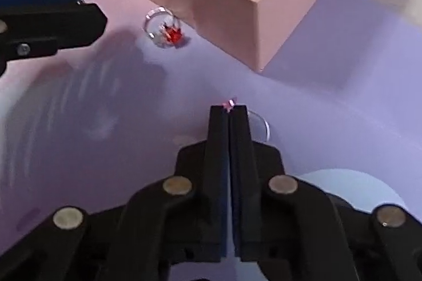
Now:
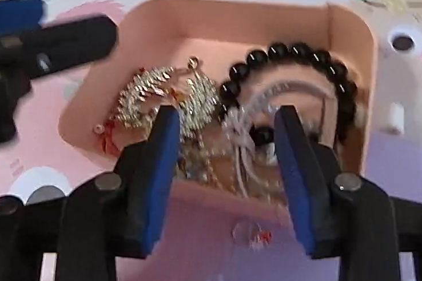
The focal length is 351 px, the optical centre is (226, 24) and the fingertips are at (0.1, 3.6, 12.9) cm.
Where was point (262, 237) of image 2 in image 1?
[173, 40]
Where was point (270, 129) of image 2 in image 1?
out of view
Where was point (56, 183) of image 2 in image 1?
out of view
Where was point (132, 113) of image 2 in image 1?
out of view
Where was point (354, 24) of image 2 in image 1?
out of view
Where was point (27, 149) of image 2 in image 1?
out of view
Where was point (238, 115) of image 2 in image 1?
out of view
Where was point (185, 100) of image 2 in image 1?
out of view
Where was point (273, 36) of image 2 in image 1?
out of view
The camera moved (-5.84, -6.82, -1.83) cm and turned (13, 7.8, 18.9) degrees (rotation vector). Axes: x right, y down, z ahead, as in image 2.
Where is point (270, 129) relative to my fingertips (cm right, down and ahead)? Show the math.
In image 1: out of view, so can't triangulate
Estimated depth ≈ 20.3 cm
Right of the camera ≈ 2.7 cm
Down from the camera ≈ 6.4 cm
Offset = (right, down, depth) - fingertips = (2.7, 6.4, 20.3) - (0.1, 3.6, 12.9) = (2.6, 2.8, 7.4) cm
Between the fingers? no
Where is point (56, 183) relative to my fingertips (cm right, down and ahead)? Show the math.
In image 1: out of view, so can't triangulate
Estimated depth ≈ 21.5 cm
Right of the camera ≈ -12.4 cm
Down from the camera ≈ 11.7 cm
Offset = (right, down, depth) - fingertips = (-12.4, 11.7, 21.5) - (0.1, 3.6, 12.9) = (-12.5, 8.1, 8.6) cm
Between the fingers? no
